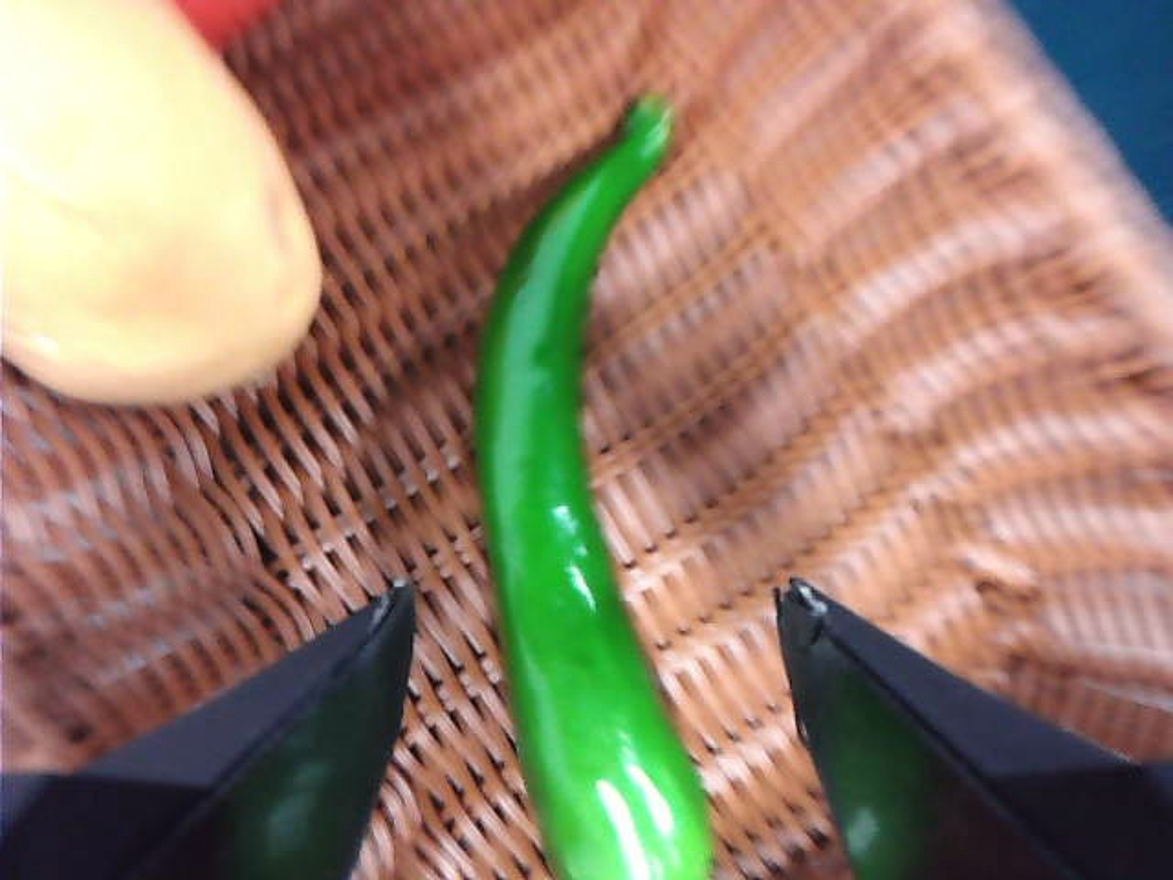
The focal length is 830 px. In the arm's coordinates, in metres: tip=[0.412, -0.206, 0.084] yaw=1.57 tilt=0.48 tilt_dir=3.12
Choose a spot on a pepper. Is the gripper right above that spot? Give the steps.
Pepper: pixel (616, 796)
Where the gripper would land: (605, 620)
Gap right in the image ≈ 0.002 m
Gap up in the image ≈ -0.031 m
Image right, in the arm's axes = (cos(yaw), sin(yaw)) = (cos(1.57), sin(1.57)) = (0.001, 1.000)
Image up, in the arm's axes = (-sin(yaw), cos(yaw)) = (-1.000, 0.001)
Move = gap right × image right + gap up × image up = 0.002 × (0.001, 1.000) + (-0.031) × (-1.000, 0.001) = (0.031, 0.002) m
New position = tip + move = (0.412, -0.206) + (0.031, 0.002) = (0.443, -0.204) m
Length of the move = √(0.031² + 0.002²) = 0.031 m
Lined up (within 0.02 m)? 0.031 ≥ 0.02, so no
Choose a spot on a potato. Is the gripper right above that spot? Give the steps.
Potato: pixel (160, 264)
Where the gripper would land: (605, 620)
Gap right in the image ≈ -0.072 m
Gap up in the image ≈ 0.061 m
Image right, in the arm's axes = (cos(yaw), sin(yaw)) = (cos(1.57), sin(1.57)) = (0.001, 1.000)
Image up, in the arm's axes = (-sin(yaw), cos(yaw)) = (-1.000, 0.001)
Move = gap right × image right + gap up × image up = -0.072 × (0.001, 1.000) + 0.061 × (-1.000, 0.001) = (-0.061, -0.072) m
New position = tip + move = (0.412, -0.206) + (-0.061, -0.072) = (0.351, -0.278) m
Length of the move = √((-0.061)² + (-0.072)²) = 0.094 m
Lined up (within 0.02 m)? 0.094 ≥ 0.02, so no
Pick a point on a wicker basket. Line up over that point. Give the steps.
Wicker basket: pixel (882, 376)
Where the gripper would land: (605, 620)
Gap right in the image ≈ 0.062 m
Gap up in the image ≈ 0.050 m
Image right, in the arm's axes = (cos(yaw), sin(yaw)) = (cos(1.57), sin(1.57)) = (0.001, 1.000)
Image up, in the arm's axes = (-sin(yaw), cos(yaw)) = (-1.000, 0.001)
Move = gap right × image right + gap up × image up = 0.062 × (0.001, 1.000) + 0.050 × (-1.000, 0.001) = (-0.050, 0.062) m
New position = tip + move = (0.412, -0.206) + (-0.050, 0.062) = (0.362, -0.144) m
Length of the move = √((-0.050)² + 0.062²) = 0.080 m
Already lined up (within 0.02 m)? 0.080 ≥ 0.02, so no
